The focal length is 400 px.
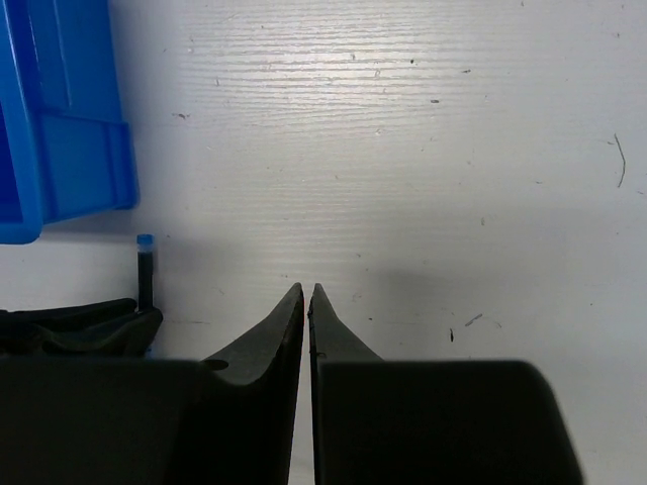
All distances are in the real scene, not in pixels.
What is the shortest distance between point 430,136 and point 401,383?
21.2 cm

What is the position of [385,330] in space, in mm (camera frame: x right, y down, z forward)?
(40, 53, 257)

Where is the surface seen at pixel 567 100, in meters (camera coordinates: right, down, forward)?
(0.130, -0.079, 0.208)

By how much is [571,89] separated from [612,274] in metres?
0.107

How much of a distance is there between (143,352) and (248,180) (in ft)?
0.436

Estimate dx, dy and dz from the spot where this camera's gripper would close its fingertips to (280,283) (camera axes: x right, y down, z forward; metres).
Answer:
(-0.022, 0.006, 0.111)

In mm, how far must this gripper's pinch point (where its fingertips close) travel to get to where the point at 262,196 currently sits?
115

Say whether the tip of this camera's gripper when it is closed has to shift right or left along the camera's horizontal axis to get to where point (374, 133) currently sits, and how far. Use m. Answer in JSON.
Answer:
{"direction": "right", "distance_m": 0.036}

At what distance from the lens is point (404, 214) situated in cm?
23.7

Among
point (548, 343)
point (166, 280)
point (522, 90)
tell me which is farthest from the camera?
point (166, 280)

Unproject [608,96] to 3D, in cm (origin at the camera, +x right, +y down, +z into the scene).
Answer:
(14.9, -8.0, 20.5)

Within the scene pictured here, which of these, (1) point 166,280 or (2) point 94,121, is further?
(1) point 166,280

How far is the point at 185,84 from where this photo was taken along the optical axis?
239mm

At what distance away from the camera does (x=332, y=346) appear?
0.296 ft

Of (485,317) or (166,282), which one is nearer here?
(485,317)

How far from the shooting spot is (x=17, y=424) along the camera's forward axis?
31 millimetres

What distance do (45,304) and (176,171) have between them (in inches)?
6.05

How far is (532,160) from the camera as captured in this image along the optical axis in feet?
0.715

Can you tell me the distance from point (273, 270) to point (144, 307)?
9.7 centimetres

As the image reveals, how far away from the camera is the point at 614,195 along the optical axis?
0.707 feet

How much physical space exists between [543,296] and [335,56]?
186mm

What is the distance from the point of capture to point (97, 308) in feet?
0.802

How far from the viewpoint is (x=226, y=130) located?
242mm

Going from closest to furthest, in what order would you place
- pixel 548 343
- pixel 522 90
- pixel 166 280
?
pixel 522 90
pixel 548 343
pixel 166 280

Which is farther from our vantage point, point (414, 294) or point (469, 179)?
point (414, 294)

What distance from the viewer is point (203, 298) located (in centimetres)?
27.2

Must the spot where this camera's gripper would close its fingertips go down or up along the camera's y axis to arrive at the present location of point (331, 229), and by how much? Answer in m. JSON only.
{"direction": "up", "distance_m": 0.028}
